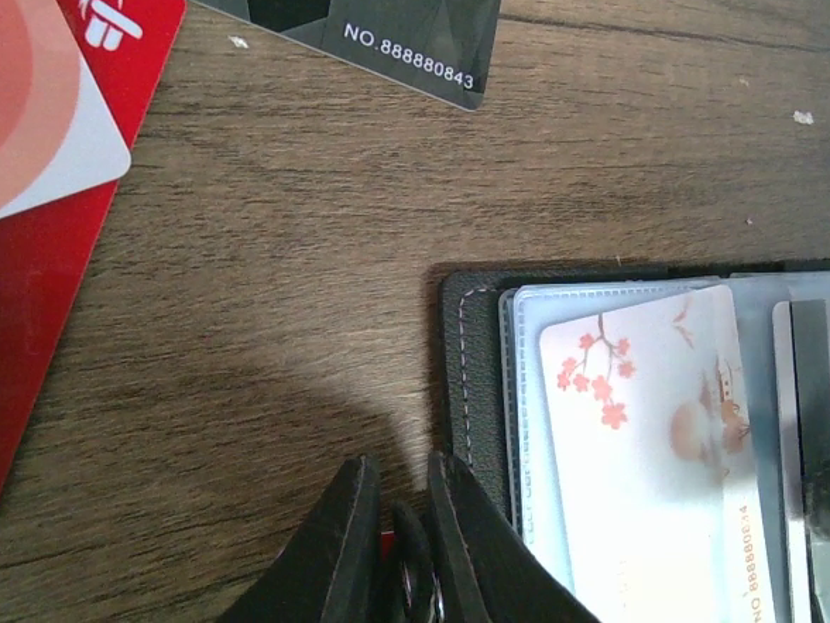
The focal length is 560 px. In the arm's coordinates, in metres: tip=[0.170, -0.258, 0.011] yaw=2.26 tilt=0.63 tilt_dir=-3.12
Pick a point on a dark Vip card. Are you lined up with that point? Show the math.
Dark Vip card: at (404, 12)
Going straight down, the gripper lands at: (391, 482)
Offset right in the image ≈ 0.002 m
Offset up in the image ≈ 0.088 m
Image right, in the arm's axes = (cos(yaw), sin(yaw)) = (cos(2.26), sin(2.26)) = (-0.636, 0.772)
Image up, in the arm's axes = (-sin(yaw), cos(yaw)) = (-0.772, -0.636)
Move = offset right · image right + offset up · image up = 0.002 · (-0.636, 0.772) + 0.088 · (-0.772, -0.636) = (-0.069, -0.054) m
Goal = tip + move = (0.170, -0.258) + (-0.069, -0.054) = (0.101, -0.312) m
Length of the move = √((-0.069)² + (-0.054)²) = 0.088 m
Lined up (within 0.02 m)? 0.088 ≥ 0.02, so no
